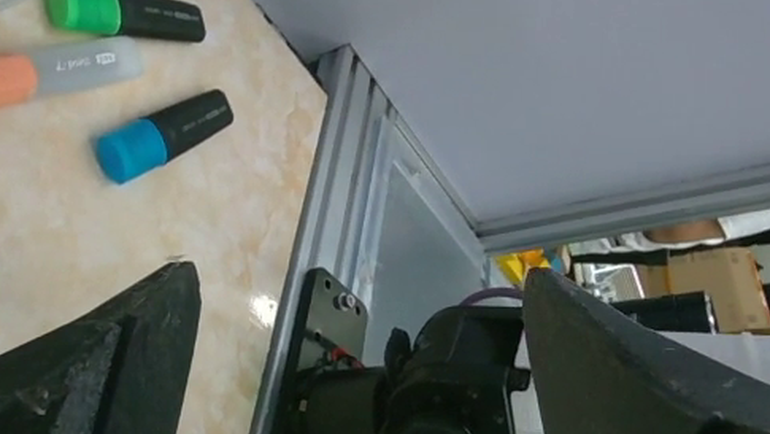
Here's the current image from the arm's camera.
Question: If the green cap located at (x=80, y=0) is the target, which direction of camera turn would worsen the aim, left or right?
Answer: right

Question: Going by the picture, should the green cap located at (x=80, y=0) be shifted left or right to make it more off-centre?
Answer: left

